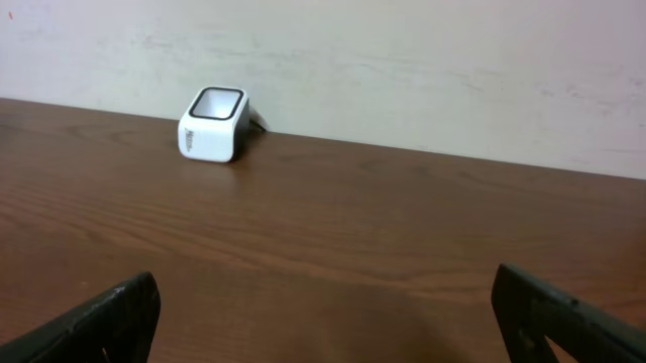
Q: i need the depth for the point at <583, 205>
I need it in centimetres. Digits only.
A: 46
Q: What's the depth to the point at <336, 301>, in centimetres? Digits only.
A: 29
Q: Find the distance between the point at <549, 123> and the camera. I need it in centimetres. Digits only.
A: 52
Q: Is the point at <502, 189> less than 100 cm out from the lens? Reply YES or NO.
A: YES
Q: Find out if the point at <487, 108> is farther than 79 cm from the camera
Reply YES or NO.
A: NO
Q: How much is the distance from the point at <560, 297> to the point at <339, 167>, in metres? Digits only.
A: 0.44
